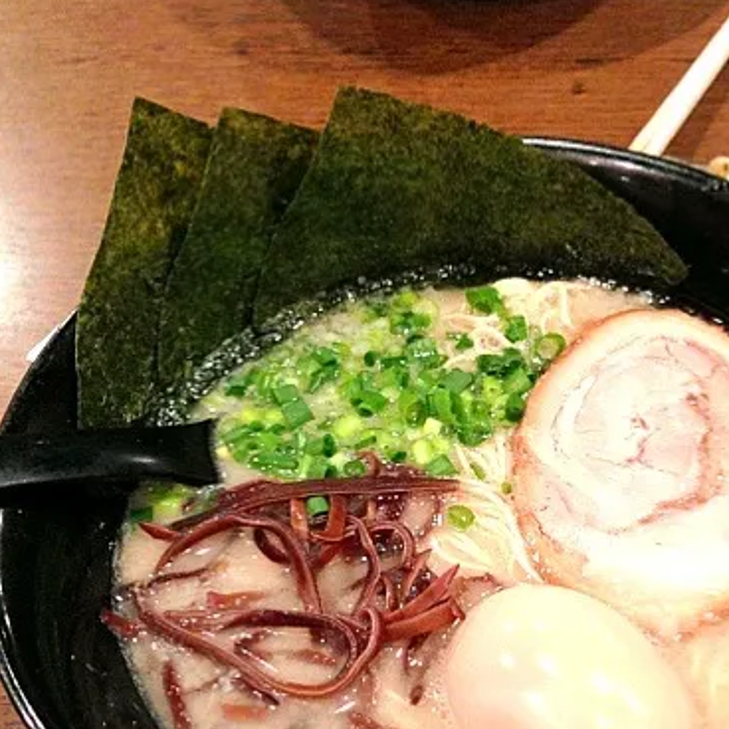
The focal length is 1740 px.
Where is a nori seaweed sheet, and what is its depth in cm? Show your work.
Pixel: (444, 210)
Edge pixels: (290, 207), (658, 234)
Apparent size = √((658 − 290)² + (234 − 207)²) = 369 px
True size ≈ 8.6 cm
Depth = focal length × true size / apparent size = 1740 × 8.6 / 369 = 40.6 cm
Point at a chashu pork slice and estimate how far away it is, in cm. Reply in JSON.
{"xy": [668, 472], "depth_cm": 38.1}
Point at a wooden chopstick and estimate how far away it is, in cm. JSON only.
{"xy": [728, 38], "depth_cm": 47.5}
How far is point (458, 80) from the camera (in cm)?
51.0
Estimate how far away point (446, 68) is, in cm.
51.4
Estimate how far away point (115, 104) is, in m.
0.511
